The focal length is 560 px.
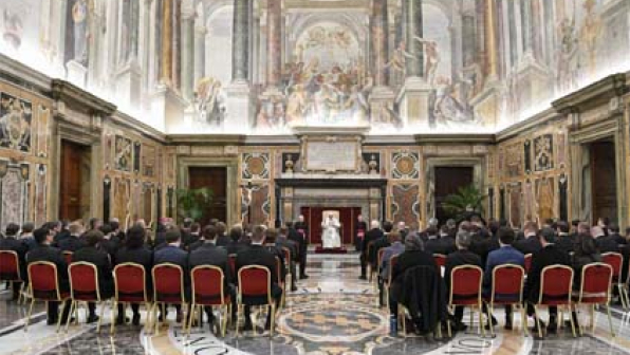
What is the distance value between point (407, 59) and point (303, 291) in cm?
1257

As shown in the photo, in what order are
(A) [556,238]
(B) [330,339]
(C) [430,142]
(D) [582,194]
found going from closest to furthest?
(B) [330,339]
(A) [556,238]
(D) [582,194]
(C) [430,142]

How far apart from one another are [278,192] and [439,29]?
9884 mm

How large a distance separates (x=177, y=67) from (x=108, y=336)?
1547 cm

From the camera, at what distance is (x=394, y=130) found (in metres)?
20.5

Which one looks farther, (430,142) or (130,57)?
(430,142)

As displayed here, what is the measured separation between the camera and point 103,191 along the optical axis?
14.2m

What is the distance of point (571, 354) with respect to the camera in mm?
5862

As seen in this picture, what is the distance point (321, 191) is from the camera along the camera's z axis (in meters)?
19.6

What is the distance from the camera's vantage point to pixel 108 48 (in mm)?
15370

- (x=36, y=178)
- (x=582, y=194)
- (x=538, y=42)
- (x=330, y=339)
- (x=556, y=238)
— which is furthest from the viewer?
(x=538, y=42)

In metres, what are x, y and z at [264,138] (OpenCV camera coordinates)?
(-1.83, -1.40, 20.22)

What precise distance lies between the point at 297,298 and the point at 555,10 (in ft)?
35.4

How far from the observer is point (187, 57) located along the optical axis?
22.1 meters

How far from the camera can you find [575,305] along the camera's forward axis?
703 centimetres

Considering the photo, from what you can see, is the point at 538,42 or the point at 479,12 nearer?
the point at 538,42

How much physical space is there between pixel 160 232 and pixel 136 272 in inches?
142

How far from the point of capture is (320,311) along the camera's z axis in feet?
27.9

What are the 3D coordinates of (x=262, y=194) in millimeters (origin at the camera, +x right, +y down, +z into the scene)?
(-1895, 632, 20144)

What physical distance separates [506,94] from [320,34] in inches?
374

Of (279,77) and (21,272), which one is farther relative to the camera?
(279,77)

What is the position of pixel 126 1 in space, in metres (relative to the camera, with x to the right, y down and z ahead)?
(-5.59, -5.22, 16.50)

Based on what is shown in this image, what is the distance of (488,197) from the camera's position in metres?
19.8
